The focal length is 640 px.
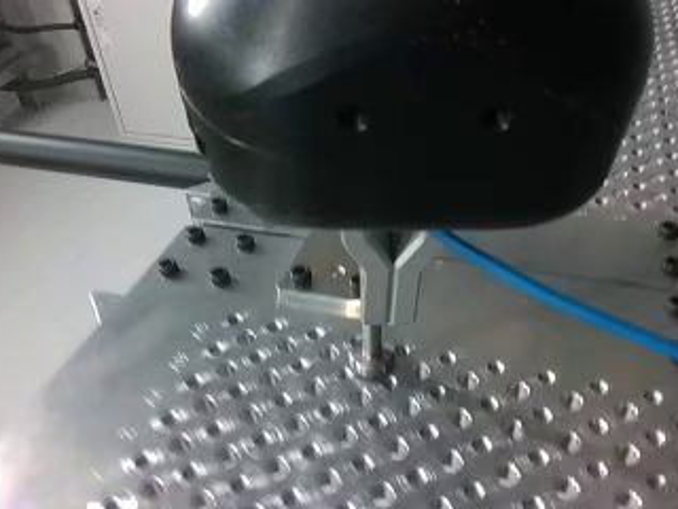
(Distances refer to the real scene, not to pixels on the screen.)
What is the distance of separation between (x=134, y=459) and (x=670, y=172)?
333 millimetres

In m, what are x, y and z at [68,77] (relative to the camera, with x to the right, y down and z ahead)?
(-0.854, -0.559, 2.064)

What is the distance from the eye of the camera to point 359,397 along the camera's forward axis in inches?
10.27

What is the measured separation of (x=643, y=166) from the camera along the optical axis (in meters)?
0.389

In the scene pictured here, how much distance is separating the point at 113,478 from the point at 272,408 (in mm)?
64

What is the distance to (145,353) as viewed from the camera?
0.289 metres

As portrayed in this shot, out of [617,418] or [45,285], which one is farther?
[45,285]

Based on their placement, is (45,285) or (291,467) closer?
(291,467)

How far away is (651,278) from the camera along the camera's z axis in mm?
309

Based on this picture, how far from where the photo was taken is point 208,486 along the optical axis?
23.2cm

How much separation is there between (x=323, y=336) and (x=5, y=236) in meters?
1.532

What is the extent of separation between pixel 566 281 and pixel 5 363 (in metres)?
1.244

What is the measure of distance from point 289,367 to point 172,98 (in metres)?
1.640

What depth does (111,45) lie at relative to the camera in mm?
1732

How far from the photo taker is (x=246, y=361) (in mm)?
281

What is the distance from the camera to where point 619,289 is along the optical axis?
11.94 inches

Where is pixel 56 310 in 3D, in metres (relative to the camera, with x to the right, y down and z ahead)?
(-0.602, 0.120, 1.372)

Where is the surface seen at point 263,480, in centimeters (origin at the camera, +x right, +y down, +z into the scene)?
(-2.7, 8.2, 23.2)

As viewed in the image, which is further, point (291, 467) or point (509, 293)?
point (509, 293)

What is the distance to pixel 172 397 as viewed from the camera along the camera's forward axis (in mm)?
267

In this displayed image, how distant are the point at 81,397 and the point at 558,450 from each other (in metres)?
0.192

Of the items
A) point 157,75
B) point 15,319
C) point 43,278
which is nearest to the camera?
point 15,319

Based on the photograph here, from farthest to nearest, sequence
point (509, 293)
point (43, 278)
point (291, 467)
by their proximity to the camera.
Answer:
point (43, 278)
point (509, 293)
point (291, 467)
